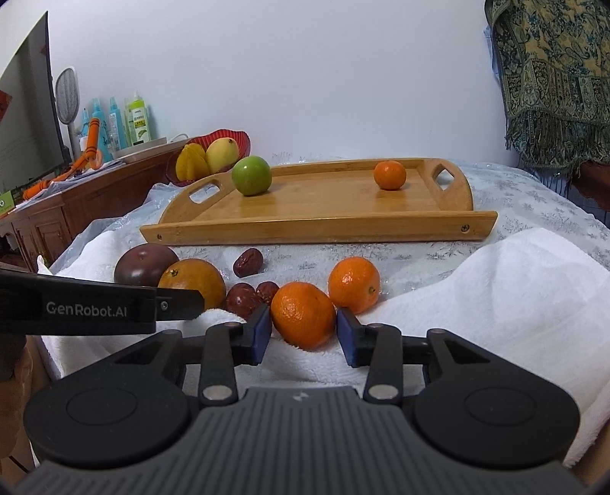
After a quarter turn clockwise of the image, which of the small orange at pixel 304,315 or the round orange citrus fruit at pixel 388,174 lies closer to the right edge? Answer: the round orange citrus fruit
If a radar at the camera scanned the scene, which of the round orange citrus fruit at pixel 388,174 or the small orange at pixel 304,315 would give the shorter echo delay? Answer: the small orange
Would the camera flash's light be weaker by the time it reached the round orange citrus fruit at pixel 388,174 than at the small orange at pixel 304,315? Answer: yes
